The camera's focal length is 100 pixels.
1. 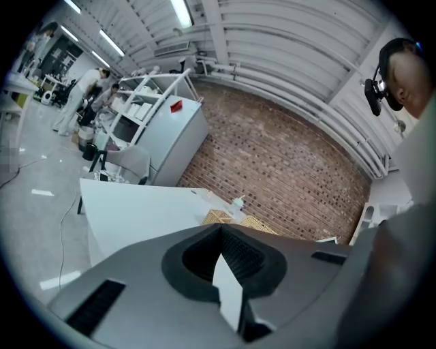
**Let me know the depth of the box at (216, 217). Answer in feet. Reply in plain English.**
About 1.3 feet.

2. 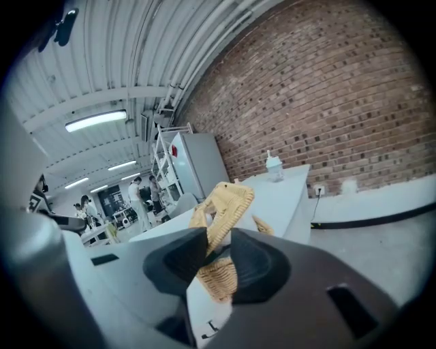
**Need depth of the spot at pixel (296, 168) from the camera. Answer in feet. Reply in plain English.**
Its depth is about 2.4 feet.

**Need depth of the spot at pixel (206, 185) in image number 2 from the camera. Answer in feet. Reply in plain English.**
4.1 feet or so.

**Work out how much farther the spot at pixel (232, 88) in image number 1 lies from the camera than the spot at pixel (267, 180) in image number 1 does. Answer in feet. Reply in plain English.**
I'd say 1.0 feet.

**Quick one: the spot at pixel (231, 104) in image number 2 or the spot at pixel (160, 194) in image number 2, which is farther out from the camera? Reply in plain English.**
The spot at pixel (160, 194) in image number 2 is the more distant one.

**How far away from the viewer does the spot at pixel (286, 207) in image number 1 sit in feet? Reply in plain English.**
The depth is 4.1 feet.

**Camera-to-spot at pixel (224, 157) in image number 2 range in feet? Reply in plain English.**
5.1 feet from the camera.

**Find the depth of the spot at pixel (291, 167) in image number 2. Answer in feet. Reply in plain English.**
The camera is 3.0 feet from the spot at pixel (291, 167) in image number 2.

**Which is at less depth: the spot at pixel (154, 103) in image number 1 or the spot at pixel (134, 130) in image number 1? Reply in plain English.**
Going with the spot at pixel (154, 103) in image number 1.

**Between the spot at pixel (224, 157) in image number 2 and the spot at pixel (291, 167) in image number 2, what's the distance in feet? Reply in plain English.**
Roughly 3.1 feet.

